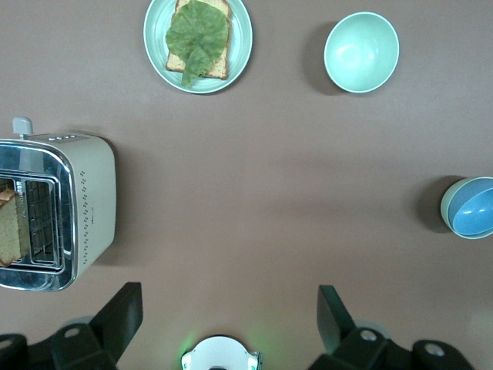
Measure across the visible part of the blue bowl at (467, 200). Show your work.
Real span ≈ 12.3 cm
Edge pixels: (466, 179), (466, 237)
Span in pixels = 237 - 179 = 58 px
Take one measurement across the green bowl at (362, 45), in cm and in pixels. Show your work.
Real span ≈ 13.4 cm
Edge pixels: (324, 52), (398, 52)
Span in pixels = 398 - 324 = 74 px
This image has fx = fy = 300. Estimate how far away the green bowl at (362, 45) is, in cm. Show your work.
Depth = focal length · real span / span in pixels = 300 · 13.4 / 74 = 54.3 cm
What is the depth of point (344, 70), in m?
0.57
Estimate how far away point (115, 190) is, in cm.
61.2
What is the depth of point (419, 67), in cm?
58.9
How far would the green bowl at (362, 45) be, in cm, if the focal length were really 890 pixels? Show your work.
Depth = focal length · real span / span in pixels = 890 · 13.4 / 74 = 161.2 cm
